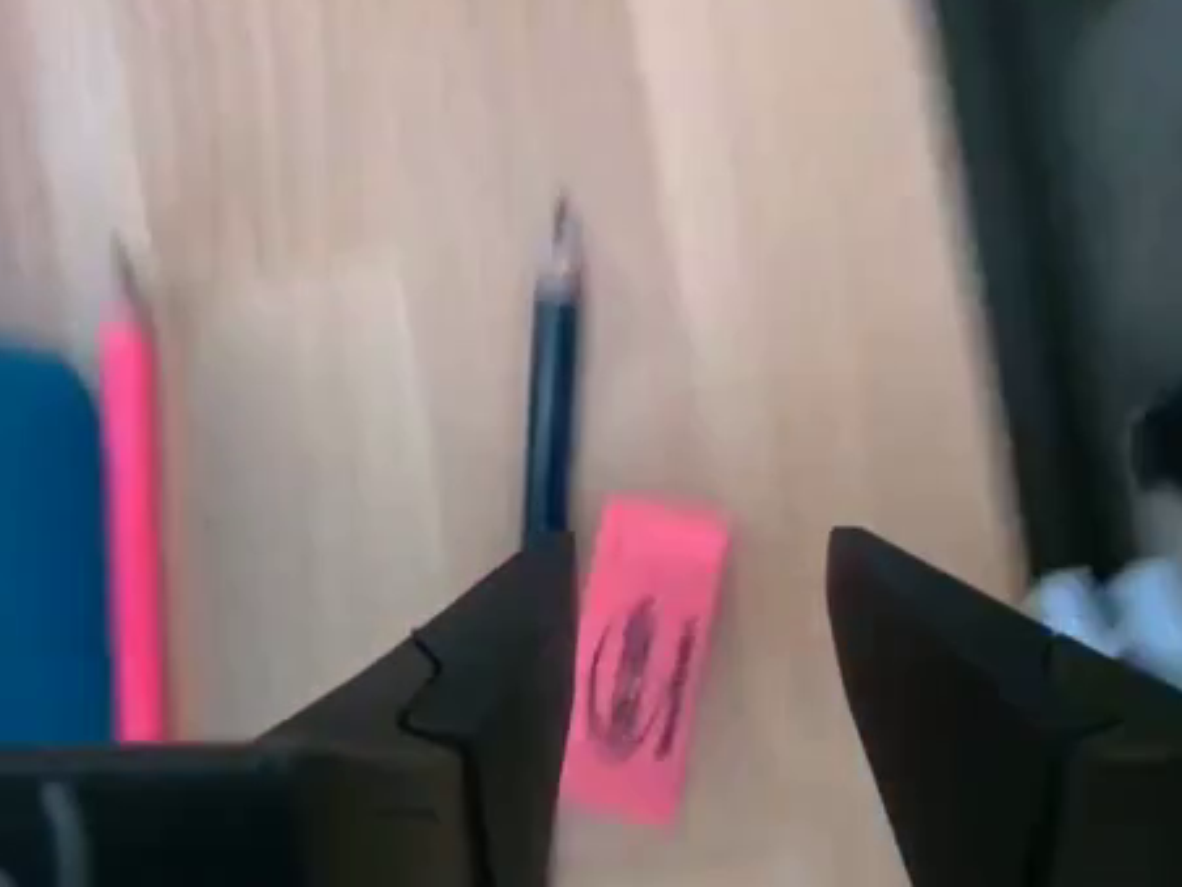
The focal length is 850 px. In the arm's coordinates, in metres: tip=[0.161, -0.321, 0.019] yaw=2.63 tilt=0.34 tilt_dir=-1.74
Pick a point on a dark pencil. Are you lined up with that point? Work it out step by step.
Dark pencil: at (547, 393)
Spot straight below the gripper: (713, 535)
Gap right in the picture ~ -0.028 m
Gap up in the picture ~ 0.023 m
Picture right, in the arm's axes = (cos(yaw), sin(yaw)) = (cos(2.63), sin(2.63)) = (-0.872, 0.490)
Picture up, in the arm's axes = (-sin(yaw), cos(yaw)) = (-0.490, -0.872)
Move = gap right * picture right + gap up * picture up = -0.028 * (-0.872, 0.490) + 0.023 * (-0.490, -0.872) = (0.013, -0.034) m
New position = tip + move = (0.161, -0.321) + (0.013, -0.034) = (0.174, -0.355) m
Length of the move = sqrt(0.013**2 + (-0.034)**2) = 0.036 m
Lined up (within 0.02 m)? 0.036 >= 0.02, so no
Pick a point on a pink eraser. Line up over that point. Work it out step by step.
Pink eraser: at (644, 658)
Spot straight below the gripper: (713, 535)
Gap right in the picture ~ -0.012 m
Gap up in the picture ~ -0.022 m
Picture right, in the arm's axes = (cos(yaw), sin(yaw)) = (cos(2.63), sin(2.63)) = (-0.872, 0.490)
Picture up, in the arm's axes = (-sin(yaw), cos(yaw)) = (-0.490, -0.872)
Move = gap right * picture right + gap up * picture up = -0.012 * (-0.872, 0.490) + (-0.022) * (-0.490, -0.872) = (0.021, 0.013) m
New position = tip + move = (0.161, -0.321) + (0.021, 0.013) = (0.182, -0.308) m
Length of the move = sqrt(0.021**2 + 0.013**2) = 0.025 m
Lined up to begin with (within 0.02 m)? 0.025 >= 0.02, so no
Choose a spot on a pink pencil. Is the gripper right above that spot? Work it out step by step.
Pink pencil: at (126, 548)
Spot straight below the gripper: (713, 535)
Gap right in the picture ~ -0.106 m
Gap up in the picture ~ -0.005 m
Picture right, in the arm's axes = (cos(yaw), sin(yaw)) = (cos(2.63), sin(2.63)) = (-0.872, 0.490)
Picture up, in the arm's axes = (-sin(yaw), cos(yaw)) = (-0.490, -0.872)
Move = gap right * picture right + gap up * picture up = -0.106 * (-0.872, 0.490) + (-0.005) * (-0.490, -0.872) = (0.095, -0.048) m
New position = tip + move = (0.161, -0.321) + (0.095, -0.048) = (0.256, -0.369) m
Length of the move = sqrt(0.095**2 + (-0.048)**2) = 0.106 m
Lined up (within 0.02 m)? 0.106 >= 0.02, so no
